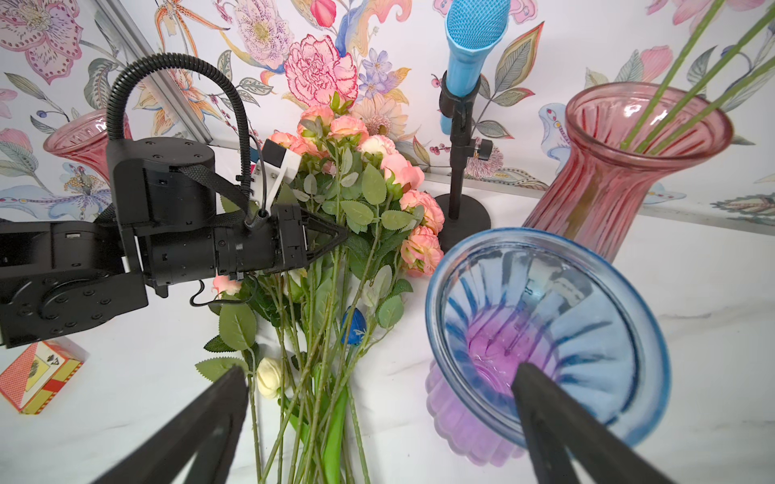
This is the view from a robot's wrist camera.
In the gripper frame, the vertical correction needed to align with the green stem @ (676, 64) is 102 millimeters up.
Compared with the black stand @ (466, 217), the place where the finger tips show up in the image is lower.
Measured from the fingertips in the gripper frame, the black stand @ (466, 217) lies 134 millimeters to the right, 81 millimeters down and 325 millimeters forward.
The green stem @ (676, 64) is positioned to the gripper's right.
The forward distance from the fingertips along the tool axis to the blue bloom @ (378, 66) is 432 millimeters.
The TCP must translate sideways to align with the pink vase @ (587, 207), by 189 millimeters to the right.
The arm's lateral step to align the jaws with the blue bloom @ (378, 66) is 5 millimeters to the left.
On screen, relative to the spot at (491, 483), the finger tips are higher.
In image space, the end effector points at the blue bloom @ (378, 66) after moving up.
